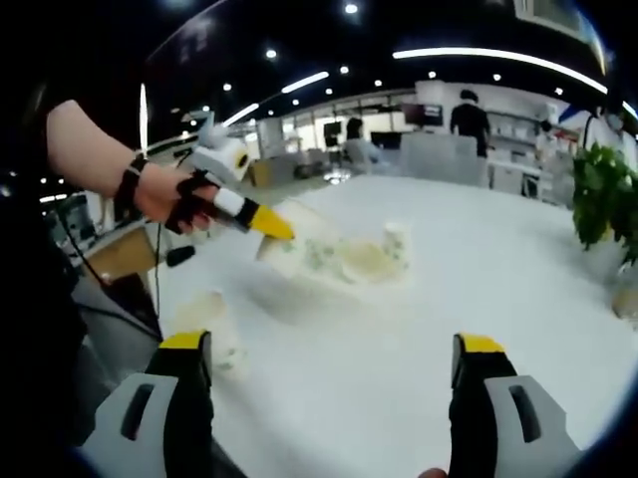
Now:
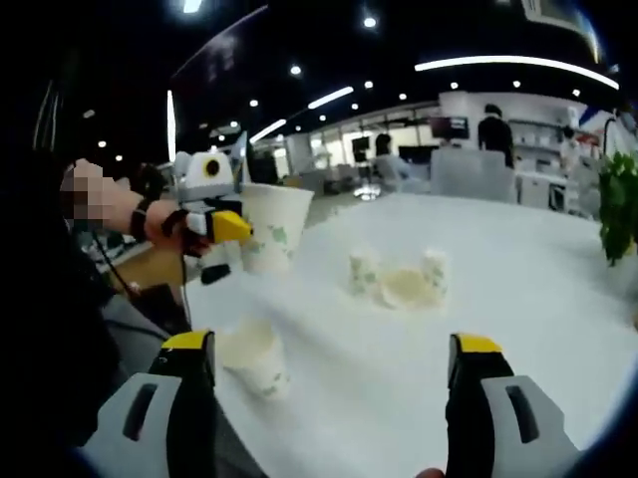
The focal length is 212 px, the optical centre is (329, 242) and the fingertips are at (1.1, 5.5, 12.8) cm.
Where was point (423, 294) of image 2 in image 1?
[383, 267]
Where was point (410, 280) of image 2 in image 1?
[371, 254]
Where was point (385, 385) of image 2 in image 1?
[344, 362]
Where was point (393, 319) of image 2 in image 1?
[352, 293]
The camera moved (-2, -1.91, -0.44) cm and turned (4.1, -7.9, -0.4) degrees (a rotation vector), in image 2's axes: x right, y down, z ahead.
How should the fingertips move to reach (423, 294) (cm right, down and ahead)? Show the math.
In image 1: (383, 267)
Lens distortion: small
Without the rotation = (383, 267) rotated by (-4.1, 7.9, 0.4) degrees = (416, 285)
Shift in y = 285 - 294 = -9 px, too small to triangulate
Depth ≈ 31.2 cm
Right of the camera ≈ 15.1 cm
Down from the camera ≈ 8.5 cm
From the fingertips = (right, down, depth) - fingertips = (15.1, 8.5, 31.2) - (1.1, 5.5, 12.8) = (14.0, 3.0, 18.4) cm
If I closed now, would that point be between the fingertips? no
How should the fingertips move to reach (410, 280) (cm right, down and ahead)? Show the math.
In image 1: (371, 254)
Lens distortion: too large to triangulate
Depth ≈ 30.7 cm
Right of the camera ≈ 12.4 cm
Down from the camera ≈ 5.9 cm
From the fingertips = (right, down, depth) - fingertips = (12.4, 5.9, 30.7) - (1.1, 5.5, 12.8) = (11.3, 0.4, 17.9) cm
If I closed now, would that point be between the fingertips? no
